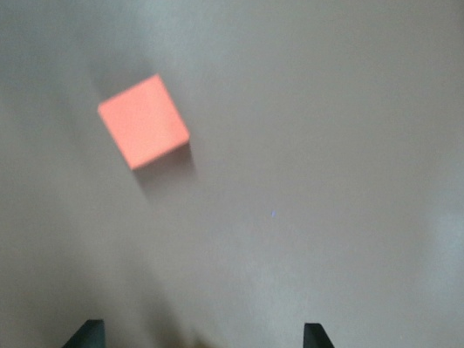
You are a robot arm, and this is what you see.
the orange block_width = 60 mm
the orange block camera distance = 296 mm
